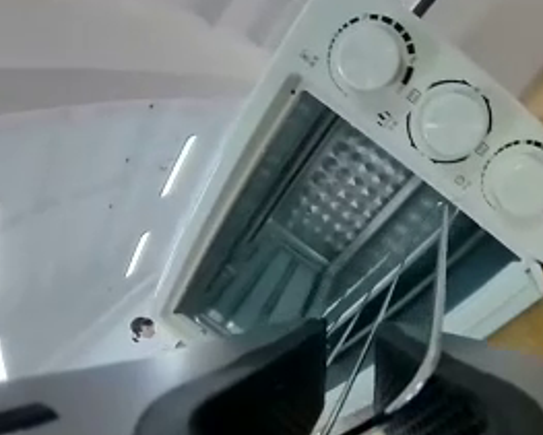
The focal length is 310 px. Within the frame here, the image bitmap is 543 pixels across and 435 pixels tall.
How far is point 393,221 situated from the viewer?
0.45 m

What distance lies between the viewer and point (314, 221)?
535 millimetres

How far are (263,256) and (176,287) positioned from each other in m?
0.19

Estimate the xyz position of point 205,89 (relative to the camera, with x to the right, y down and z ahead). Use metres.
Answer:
(-0.579, -1.041, 2.498)

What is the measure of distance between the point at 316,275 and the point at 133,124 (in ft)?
14.74

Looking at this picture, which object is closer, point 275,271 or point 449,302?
point 449,302

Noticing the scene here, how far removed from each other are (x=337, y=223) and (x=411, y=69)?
37.9 centimetres

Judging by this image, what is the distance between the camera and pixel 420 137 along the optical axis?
173 millimetres

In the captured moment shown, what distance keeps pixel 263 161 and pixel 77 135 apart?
13.696 feet

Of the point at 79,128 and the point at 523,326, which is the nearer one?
the point at 523,326

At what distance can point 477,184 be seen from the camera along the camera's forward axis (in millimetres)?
170

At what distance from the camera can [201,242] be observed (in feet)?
0.99

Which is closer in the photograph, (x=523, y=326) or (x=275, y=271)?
(x=523, y=326)

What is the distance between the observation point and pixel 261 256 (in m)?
0.51

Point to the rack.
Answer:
(387,289)

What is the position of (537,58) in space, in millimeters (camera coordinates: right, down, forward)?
(486, -293, 392)

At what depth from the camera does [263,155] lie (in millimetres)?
242

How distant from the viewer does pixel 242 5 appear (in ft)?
12.66
